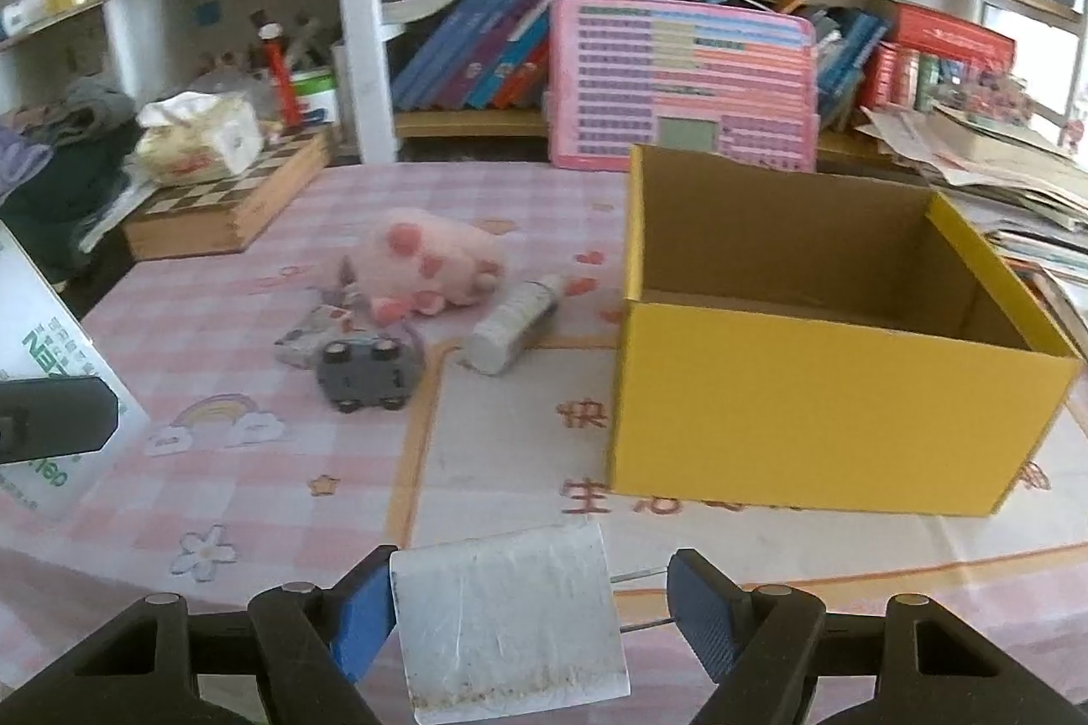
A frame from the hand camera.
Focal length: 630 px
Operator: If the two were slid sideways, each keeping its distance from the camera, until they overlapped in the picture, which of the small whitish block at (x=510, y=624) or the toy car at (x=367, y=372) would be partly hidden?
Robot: The toy car
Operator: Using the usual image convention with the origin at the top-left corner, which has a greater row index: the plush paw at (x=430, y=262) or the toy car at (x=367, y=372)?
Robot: The toy car
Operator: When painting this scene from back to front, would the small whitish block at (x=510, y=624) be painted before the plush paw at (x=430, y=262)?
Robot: No
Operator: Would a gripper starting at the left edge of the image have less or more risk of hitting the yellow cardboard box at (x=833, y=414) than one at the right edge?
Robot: Less
